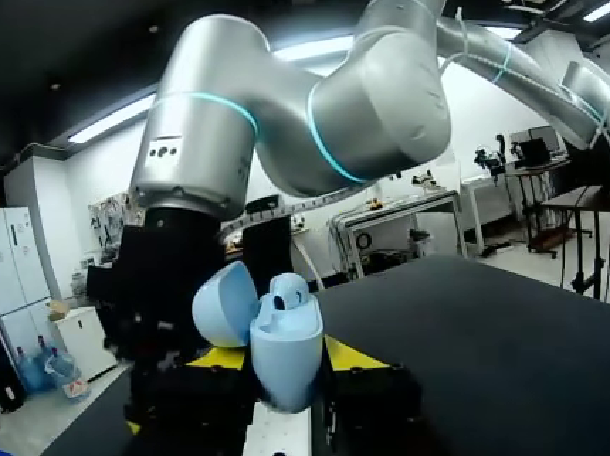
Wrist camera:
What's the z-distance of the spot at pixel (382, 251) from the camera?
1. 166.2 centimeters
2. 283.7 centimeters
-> 2
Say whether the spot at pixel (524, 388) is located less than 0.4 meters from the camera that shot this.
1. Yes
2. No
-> 1
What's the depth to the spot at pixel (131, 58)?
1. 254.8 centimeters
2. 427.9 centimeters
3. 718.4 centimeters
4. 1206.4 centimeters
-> 1
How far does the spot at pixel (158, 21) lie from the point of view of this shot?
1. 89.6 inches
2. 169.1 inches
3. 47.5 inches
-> 1
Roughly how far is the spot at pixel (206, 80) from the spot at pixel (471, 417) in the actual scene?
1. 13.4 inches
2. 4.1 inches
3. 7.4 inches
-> 1
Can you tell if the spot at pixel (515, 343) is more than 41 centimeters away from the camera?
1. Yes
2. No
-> 2
